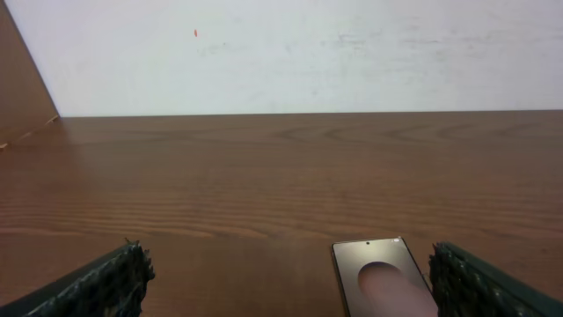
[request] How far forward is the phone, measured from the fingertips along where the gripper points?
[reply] roughly 11.4 cm
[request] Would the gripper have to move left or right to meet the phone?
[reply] right
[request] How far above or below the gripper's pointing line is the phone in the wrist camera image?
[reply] down 15.1 cm
